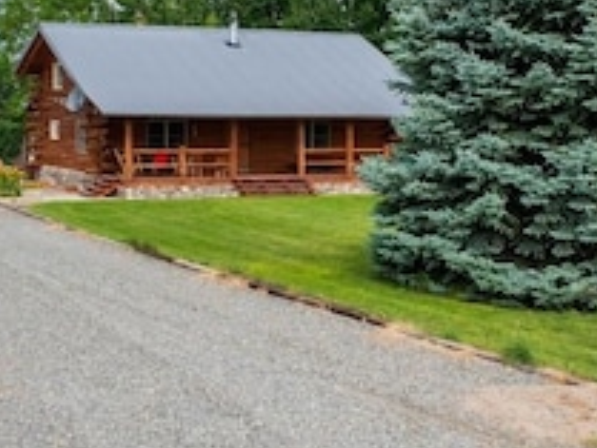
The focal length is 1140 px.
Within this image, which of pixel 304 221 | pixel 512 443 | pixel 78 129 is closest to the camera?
pixel 512 443

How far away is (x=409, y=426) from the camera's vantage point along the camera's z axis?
22.6 ft

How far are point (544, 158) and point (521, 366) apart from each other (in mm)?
3475

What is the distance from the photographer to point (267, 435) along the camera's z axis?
664cm

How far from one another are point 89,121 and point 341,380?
2183 centimetres

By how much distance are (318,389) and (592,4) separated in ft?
17.4

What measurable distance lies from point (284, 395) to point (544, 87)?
4978 millimetres

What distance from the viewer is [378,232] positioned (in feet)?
45.7

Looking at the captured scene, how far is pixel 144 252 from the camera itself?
15784 mm

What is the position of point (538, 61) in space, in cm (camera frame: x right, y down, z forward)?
(235, -160, 1130)

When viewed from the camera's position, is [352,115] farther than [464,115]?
Yes

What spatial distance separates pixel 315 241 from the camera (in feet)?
58.1

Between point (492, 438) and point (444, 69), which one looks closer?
point (492, 438)

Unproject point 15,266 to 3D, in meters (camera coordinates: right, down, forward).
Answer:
(-3.49, 0.53, 13.93)

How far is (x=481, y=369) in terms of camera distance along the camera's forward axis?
8.47 meters

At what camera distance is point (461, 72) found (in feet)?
37.6

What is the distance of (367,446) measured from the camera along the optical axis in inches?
254

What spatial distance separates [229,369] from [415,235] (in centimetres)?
443

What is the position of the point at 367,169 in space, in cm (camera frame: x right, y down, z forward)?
(74, -59, 1244)

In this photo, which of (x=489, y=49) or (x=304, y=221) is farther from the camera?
(x=304, y=221)

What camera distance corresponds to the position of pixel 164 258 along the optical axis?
15091 millimetres

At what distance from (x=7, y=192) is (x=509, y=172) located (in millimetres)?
17822

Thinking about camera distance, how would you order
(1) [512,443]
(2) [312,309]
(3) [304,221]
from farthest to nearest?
(3) [304,221], (2) [312,309], (1) [512,443]
